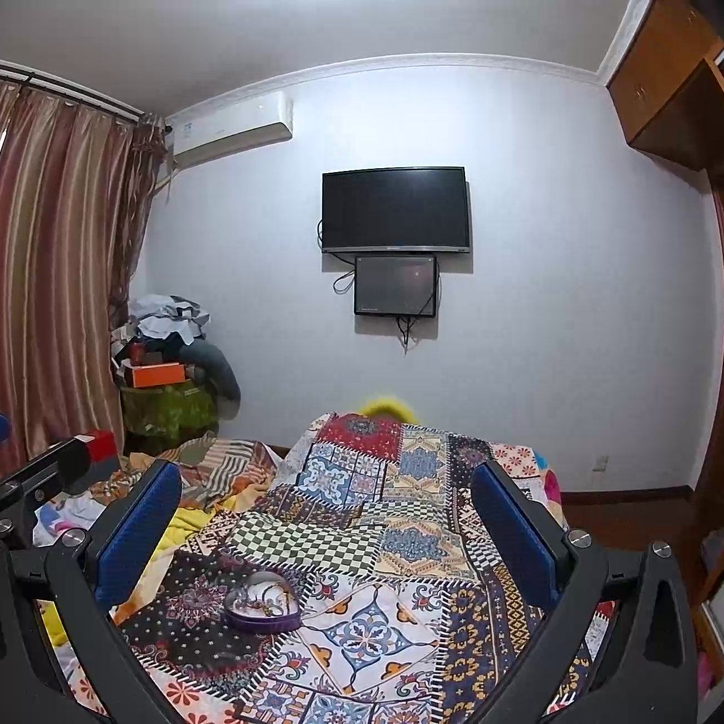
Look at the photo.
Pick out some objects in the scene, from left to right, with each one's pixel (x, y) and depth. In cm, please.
orange box: [142, 376]; 158.8 cm
pile of clothes: [164, 328]; 172.8 cm
yellow cloth: [185, 523]; 64.1 cm
white air conditioner: [255, 122]; 161.9 cm
purple round container: [289, 622]; 35.2 cm
small black monitor: [387, 285]; 158.4 cm
black wall-mounted television: [402, 209]; 150.9 cm
patchwork blanket: [412, 612]; 36.9 cm

